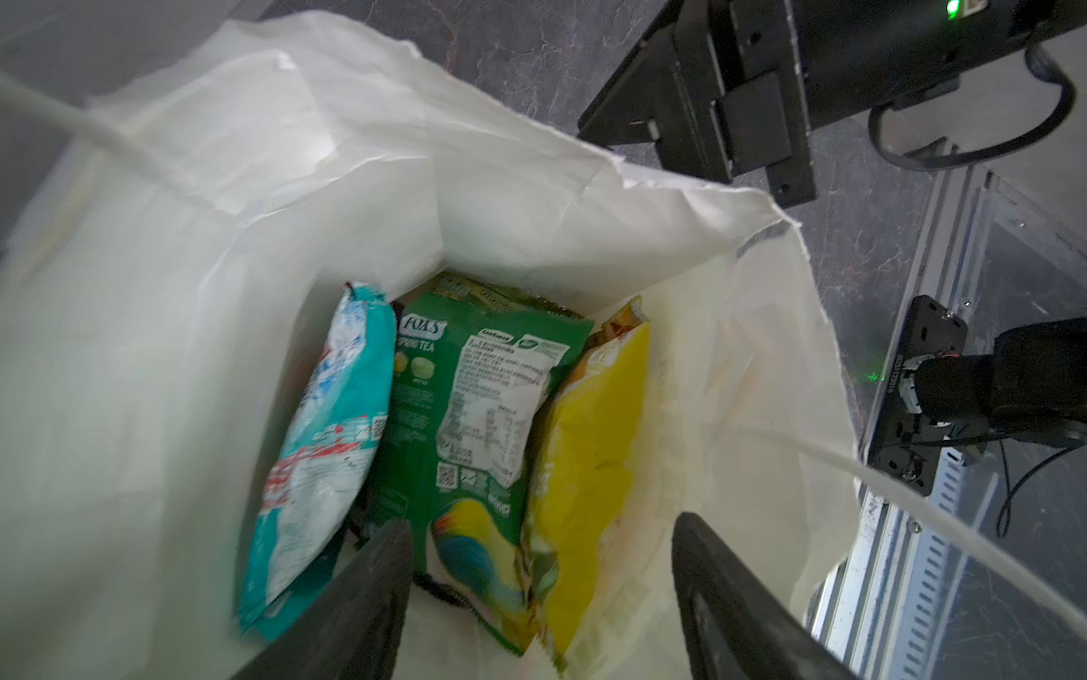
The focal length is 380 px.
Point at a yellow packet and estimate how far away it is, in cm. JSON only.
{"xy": [579, 487], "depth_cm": 16.5}
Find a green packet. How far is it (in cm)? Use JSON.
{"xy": [488, 345], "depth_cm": 21.0}
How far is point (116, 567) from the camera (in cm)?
9.7
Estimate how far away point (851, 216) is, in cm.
44.7
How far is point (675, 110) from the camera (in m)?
0.122
